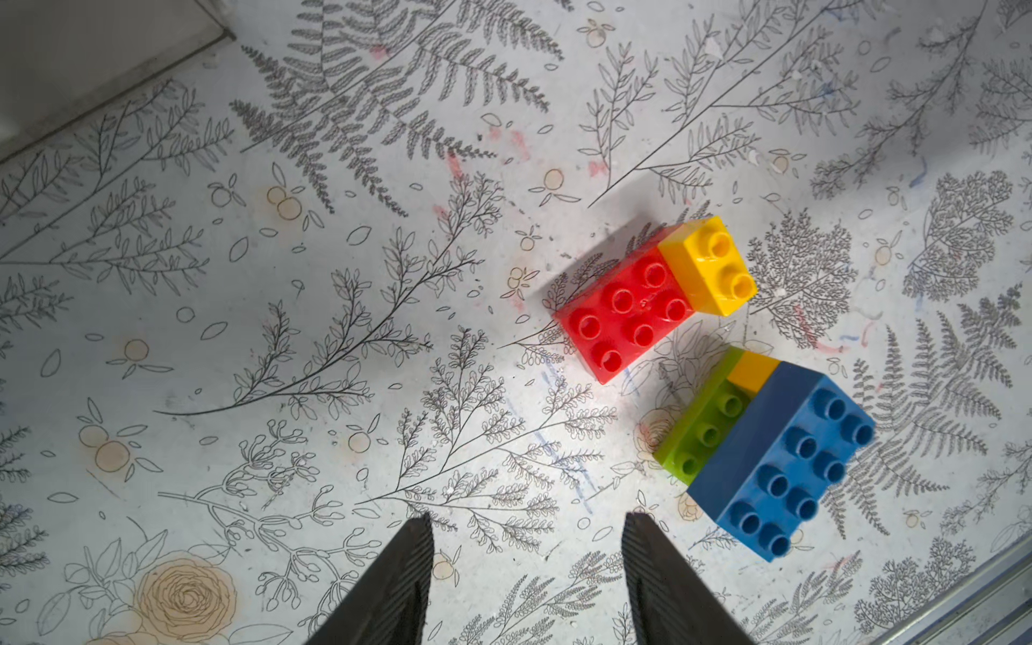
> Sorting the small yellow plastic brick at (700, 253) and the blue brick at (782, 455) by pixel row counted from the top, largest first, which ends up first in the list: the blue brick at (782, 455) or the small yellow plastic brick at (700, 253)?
the blue brick
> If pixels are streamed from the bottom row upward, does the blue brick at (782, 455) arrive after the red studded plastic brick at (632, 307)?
no
